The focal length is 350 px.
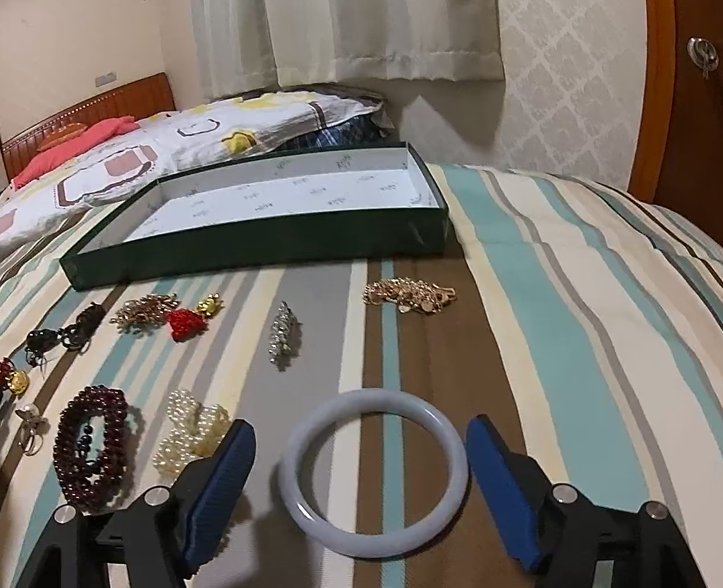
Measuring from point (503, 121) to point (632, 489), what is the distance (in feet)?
2.811

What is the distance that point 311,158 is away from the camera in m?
0.392

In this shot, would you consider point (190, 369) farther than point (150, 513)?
Yes

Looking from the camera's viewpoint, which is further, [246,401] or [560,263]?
[560,263]

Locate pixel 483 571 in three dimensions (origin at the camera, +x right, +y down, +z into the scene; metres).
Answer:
(0.041, 0.089, 0.082)

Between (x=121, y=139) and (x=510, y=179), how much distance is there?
1585 mm

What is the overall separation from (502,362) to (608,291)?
0.390 ft

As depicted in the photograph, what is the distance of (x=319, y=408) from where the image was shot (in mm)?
140

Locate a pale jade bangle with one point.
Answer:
(373, 472)

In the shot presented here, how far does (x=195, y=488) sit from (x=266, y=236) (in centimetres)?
18.1

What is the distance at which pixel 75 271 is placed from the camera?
9.19 inches

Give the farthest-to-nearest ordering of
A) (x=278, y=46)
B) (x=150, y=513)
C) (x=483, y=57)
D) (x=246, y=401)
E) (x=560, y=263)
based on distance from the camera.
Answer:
(x=278, y=46) > (x=483, y=57) > (x=560, y=263) > (x=246, y=401) > (x=150, y=513)

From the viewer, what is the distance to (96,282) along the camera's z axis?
0.243 metres

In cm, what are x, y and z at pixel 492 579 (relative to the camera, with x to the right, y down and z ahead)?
(4.4, 9.0, 7.9)

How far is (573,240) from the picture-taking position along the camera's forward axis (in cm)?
25.8

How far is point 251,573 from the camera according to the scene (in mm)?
85

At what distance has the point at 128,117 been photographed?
1667mm

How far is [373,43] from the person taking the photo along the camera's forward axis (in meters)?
0.797
